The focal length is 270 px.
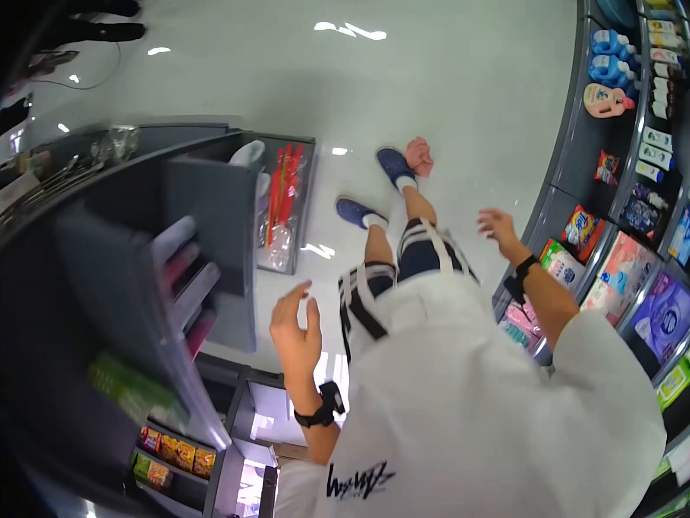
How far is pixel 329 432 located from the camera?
14.83 inches

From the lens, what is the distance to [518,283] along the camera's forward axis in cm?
48.8

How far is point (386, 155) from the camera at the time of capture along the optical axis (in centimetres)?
122.5

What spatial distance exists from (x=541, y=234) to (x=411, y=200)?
2.857ft

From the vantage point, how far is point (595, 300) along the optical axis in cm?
79.9

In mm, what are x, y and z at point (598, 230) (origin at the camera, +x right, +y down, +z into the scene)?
(1324, -162, 908)

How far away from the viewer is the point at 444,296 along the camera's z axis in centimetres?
49.7

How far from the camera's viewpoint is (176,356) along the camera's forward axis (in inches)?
14.29

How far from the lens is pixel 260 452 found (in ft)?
4.992

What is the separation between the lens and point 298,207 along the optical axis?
3.979ft

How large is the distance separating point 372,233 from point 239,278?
26.88 inches

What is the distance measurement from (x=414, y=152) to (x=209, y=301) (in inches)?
43.53

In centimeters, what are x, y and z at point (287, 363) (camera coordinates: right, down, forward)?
(-9.4, 16.5, 39.4)

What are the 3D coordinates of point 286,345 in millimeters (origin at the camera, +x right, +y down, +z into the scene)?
(-92, 132, 385)

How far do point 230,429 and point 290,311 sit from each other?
1958 mm

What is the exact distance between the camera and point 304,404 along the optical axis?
1.256 ft
